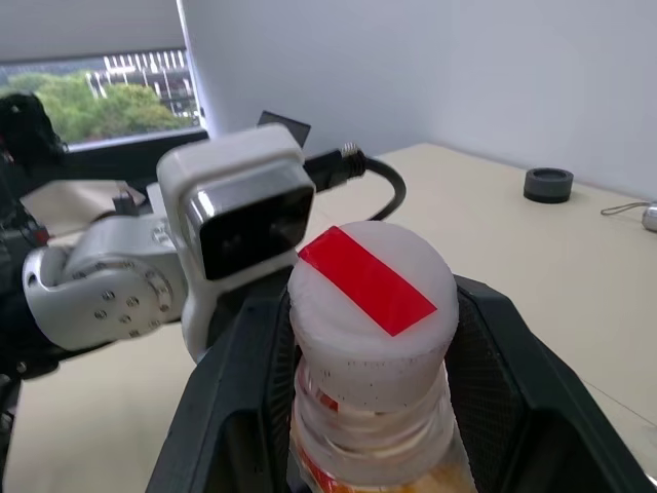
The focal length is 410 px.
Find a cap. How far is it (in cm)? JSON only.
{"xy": [372, 298], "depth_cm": 7.7}
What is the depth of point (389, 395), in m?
0.078
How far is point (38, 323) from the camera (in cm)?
19.3
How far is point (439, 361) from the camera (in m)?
0.077
